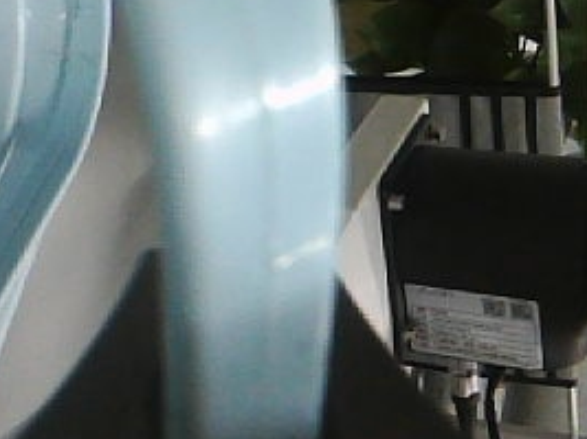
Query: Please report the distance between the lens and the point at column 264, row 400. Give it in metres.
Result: Around 0.084 metres.
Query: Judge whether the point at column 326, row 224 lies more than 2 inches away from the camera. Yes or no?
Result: Yes
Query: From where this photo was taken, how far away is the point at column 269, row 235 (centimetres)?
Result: Its depth is about 7.7 centimetres.
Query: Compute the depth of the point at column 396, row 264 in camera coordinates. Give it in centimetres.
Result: Depth: 48.6 centimetres.
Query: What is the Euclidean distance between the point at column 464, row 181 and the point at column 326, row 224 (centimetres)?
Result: Just about 40.9 centimetres.
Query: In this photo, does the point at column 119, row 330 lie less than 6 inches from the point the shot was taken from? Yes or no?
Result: Yes
